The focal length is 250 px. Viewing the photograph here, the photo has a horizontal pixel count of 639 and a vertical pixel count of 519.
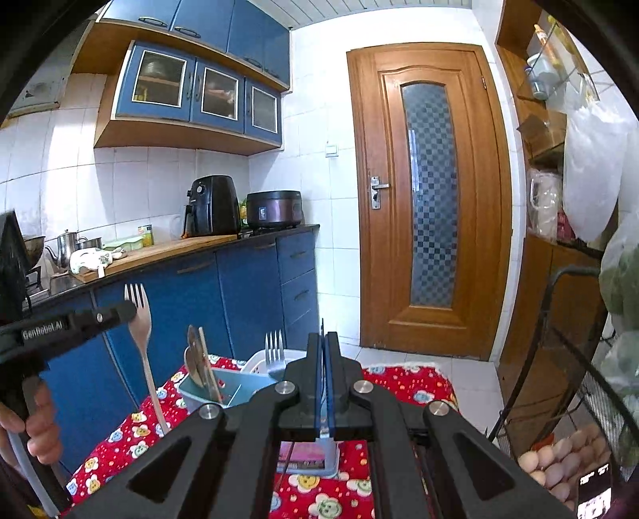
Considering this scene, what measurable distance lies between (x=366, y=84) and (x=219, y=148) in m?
0.942

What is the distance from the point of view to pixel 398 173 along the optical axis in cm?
117.2

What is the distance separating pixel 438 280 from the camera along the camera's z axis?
49.16 inches

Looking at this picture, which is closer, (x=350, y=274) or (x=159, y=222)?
(x=159, y=222)

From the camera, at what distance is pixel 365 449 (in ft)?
0.945

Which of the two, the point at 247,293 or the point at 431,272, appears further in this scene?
the point at 431,272

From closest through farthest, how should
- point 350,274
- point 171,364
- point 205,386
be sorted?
point 205,386 < point 171,364 < point 350,274

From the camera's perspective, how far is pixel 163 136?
2.695ft

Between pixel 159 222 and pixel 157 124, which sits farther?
pixel 159 222

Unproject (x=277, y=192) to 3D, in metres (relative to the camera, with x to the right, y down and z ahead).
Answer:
(-0.224, -0.442, 1.212)

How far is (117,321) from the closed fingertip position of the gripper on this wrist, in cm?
16.5

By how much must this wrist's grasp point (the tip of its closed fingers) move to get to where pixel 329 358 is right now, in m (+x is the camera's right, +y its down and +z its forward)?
(0.003, -0.002, -0.029)

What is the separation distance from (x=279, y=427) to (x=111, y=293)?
673 mm

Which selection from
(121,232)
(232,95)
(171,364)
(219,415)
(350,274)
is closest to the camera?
(219,415)

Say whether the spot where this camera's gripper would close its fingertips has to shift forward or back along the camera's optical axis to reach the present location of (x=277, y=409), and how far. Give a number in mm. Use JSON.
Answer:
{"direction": "back", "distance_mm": 61}

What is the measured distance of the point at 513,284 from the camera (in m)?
1.034

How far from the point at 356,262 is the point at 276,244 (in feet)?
1.703

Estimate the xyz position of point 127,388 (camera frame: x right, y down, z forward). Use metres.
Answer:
(-0.569, 0.327, 0.498)

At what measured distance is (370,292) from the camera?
1.422 meters

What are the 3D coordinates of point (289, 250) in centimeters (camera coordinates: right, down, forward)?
(-15.9, -13.9, 125.8)

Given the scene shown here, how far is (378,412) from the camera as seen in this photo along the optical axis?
0.064 m

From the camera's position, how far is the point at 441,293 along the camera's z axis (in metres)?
1.257

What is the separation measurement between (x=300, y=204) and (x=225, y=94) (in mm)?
759

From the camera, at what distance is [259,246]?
1.038m

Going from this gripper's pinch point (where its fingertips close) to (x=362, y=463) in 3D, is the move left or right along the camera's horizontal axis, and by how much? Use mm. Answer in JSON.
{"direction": "right", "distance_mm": 56}

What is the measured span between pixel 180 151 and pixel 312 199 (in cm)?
85.3

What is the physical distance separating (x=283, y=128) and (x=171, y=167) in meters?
0.760
